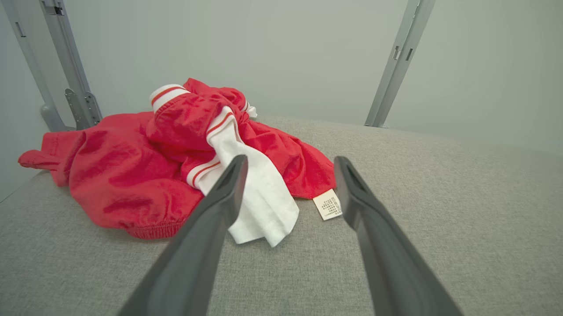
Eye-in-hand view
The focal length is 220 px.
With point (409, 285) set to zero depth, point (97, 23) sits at 53.2 centimetres.
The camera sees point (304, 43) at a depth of 62.5 centimetres.
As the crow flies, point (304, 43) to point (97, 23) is 59.6 centimetres.
